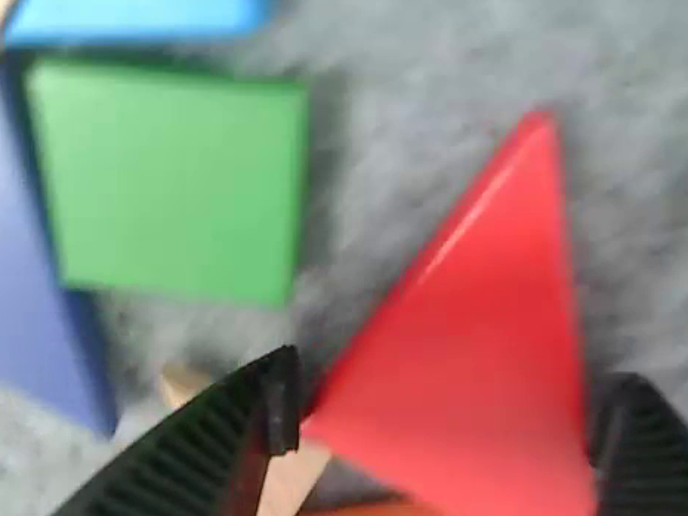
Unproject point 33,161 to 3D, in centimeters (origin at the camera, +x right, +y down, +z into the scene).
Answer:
(-4.7, -1.5, 10.0)

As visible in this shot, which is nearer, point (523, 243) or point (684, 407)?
point (523, 243)

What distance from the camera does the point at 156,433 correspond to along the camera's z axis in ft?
0.32

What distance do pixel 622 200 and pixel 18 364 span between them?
10.2cm

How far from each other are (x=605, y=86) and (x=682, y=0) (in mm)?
14

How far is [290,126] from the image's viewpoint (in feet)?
0.30

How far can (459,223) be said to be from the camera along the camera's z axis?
9.8cm

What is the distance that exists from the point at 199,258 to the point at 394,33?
44 mm

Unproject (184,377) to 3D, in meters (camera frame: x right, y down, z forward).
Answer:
(-0.029, 0.022, 0.123)

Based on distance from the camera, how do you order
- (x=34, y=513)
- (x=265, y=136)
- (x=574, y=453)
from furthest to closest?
(x=34, y=513)
(x=574, y=453)
(x=265, y=136)

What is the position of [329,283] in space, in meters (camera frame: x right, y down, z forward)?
(-0.003, 0.004, 0.115)

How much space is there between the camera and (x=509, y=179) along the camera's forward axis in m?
0.09

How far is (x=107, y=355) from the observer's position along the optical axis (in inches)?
4.84

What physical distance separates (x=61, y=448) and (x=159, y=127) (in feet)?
0.26

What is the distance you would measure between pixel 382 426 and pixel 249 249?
40mm

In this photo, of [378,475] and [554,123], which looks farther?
[378,475]

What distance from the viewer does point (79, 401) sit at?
0.12 meters

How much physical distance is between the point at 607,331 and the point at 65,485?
0.369 ft

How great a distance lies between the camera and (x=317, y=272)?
114 millimetres

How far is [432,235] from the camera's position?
0.11m

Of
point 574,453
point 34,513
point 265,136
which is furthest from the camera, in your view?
point 34,513

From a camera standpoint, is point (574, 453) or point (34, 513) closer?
point (574, 453)

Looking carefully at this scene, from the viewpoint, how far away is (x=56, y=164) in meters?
0.10
